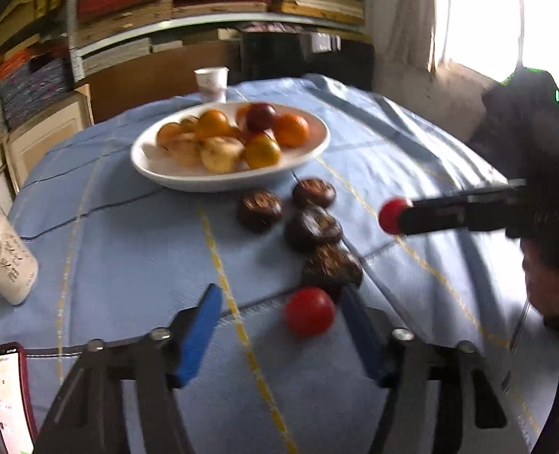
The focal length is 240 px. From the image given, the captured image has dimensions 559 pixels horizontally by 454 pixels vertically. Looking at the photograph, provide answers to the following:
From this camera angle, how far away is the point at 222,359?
0.13 metres

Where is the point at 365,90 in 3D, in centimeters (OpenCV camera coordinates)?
(61.8, -99.2, 142.0)

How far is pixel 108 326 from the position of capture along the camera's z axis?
13.1 centimetres

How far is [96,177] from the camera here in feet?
0.88

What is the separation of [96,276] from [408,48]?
177.0 centimetres

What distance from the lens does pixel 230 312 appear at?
150 millimetres

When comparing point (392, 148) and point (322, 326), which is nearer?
point (322, 326)

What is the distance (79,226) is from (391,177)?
388mm

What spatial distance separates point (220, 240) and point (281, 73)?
1.31m

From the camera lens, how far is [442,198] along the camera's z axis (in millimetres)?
117

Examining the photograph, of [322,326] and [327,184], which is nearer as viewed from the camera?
[322,326]

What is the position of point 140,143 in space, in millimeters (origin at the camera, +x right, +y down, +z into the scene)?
(-184, -111, 260)

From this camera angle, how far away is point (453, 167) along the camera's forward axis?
313 mm

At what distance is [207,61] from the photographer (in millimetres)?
1017

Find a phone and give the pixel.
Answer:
[10,403]

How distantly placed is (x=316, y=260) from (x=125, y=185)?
251 millimetres

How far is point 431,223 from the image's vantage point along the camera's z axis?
4.46 inches

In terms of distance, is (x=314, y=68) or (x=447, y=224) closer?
(x=447, y=224)
